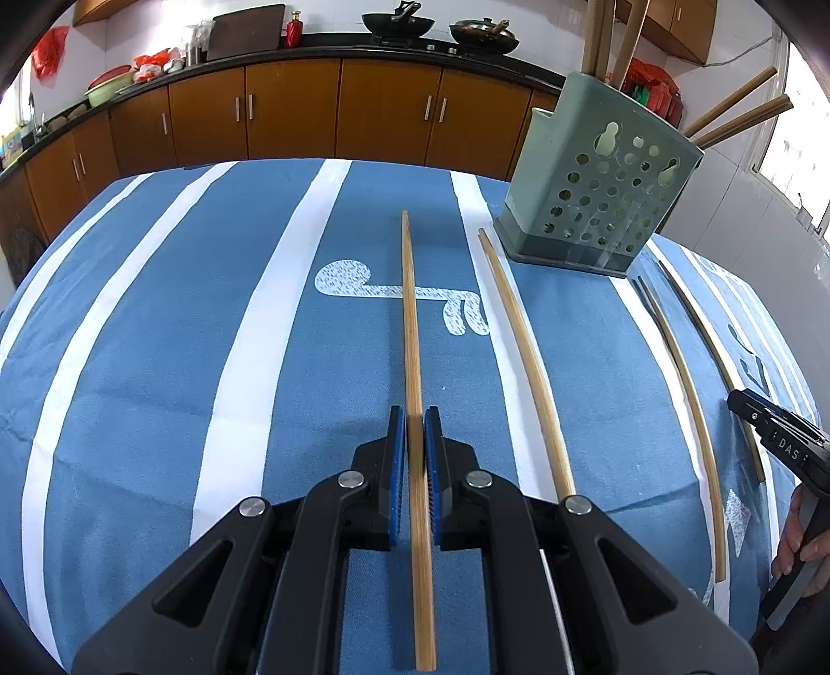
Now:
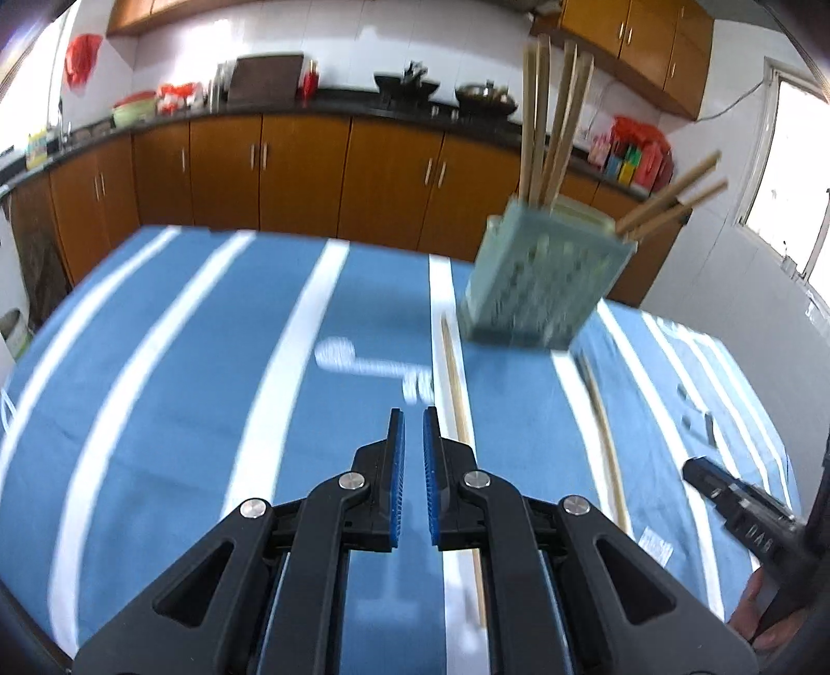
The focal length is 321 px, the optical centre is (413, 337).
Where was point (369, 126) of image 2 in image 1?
[361, 65]
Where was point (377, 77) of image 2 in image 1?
[366, 16]
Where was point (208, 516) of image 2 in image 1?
[173, 540]
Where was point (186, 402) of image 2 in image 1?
[140, 368]
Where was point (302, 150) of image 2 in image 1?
[290, 96]
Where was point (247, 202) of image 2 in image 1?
[235, 156]
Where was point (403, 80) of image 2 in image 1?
[394, 16]
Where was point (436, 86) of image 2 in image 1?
[430, 23]
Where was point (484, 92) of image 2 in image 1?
[482, 27]
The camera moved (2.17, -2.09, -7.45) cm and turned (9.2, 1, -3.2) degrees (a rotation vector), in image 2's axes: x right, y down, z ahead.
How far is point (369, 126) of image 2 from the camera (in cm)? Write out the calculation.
Same point in image 1: (361, 65)
Lens distortion: too large to triangulate
Estimated depth: about 107.6 cm
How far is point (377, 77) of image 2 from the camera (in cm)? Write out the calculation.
Same point in image 1: (366, 16)
Lens distortion: too large to triangulate
Estimated depth: about 110.0 cm
